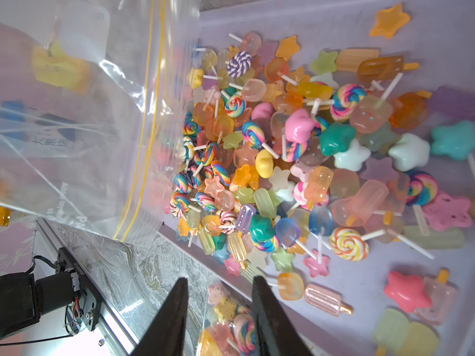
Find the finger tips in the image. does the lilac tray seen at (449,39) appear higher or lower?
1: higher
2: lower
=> 1
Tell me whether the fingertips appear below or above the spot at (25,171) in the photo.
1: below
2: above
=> 1
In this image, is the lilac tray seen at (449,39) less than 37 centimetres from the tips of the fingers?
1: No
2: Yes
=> 2
